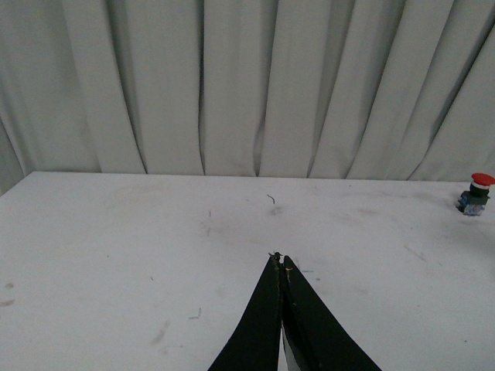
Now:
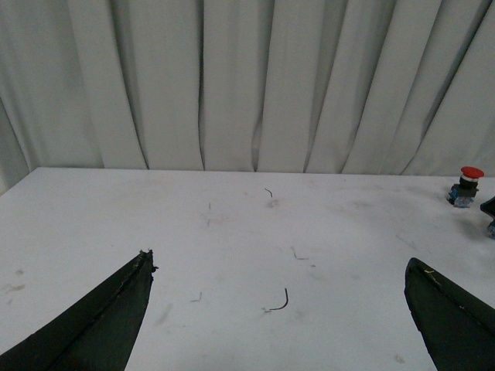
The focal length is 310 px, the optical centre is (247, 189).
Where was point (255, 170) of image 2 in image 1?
[257, 175]
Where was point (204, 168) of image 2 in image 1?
[204, 173]
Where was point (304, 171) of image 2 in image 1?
[307, 176]
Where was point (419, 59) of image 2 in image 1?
[429, 61]
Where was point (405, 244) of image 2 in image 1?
[414, 255]
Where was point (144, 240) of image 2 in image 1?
[140, 250]
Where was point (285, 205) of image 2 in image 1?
[288, 213]
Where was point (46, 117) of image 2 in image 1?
[40, 120]
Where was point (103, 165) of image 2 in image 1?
[100, 170]
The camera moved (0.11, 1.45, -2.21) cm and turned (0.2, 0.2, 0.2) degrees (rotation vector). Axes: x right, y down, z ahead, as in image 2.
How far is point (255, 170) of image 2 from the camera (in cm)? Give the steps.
In image 1: (257, 175)
Lens distortion: small
Without the rotation = (257, 175) rotated by (-0.2, -0.2, -0.2) degrees = (256, 176)
Shift in y = 176 - 170 = 6 px, too small to triangulate
Depth: about 70.0 cm
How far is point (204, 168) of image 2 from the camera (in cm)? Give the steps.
In image 1: (204, 173)
Lens distortion: small
Without the rotation = (204, 173) rotated by (-0.2, -0.2, -0.2) degrees = (203, 174)
Shift in y = 174 - 168 = 6 px, too small to triangulate
Depth: about 69.1 cm
